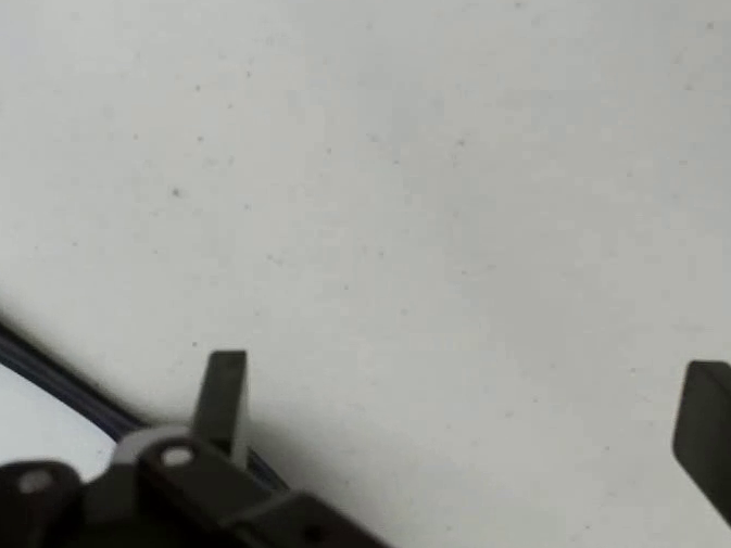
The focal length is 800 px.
How far away does the tabletop at <441, 170> sit from the point where this was shot?
0.236 m
If I drew a straight line from point <197, 215> to the tabletop at <441, 170>, how long would it be?
0.077 m
Estimate the distance between the camera and point <92, 61>.
0.244 m
Estimate how far point <498, 403> lies from point <694, 523> in the physical scene.
0.069 m
From this vantage point, how far off is point <498, 403>?
0.246 m
Estimate the distance between the camera and point <469, 368>.
0.246 m
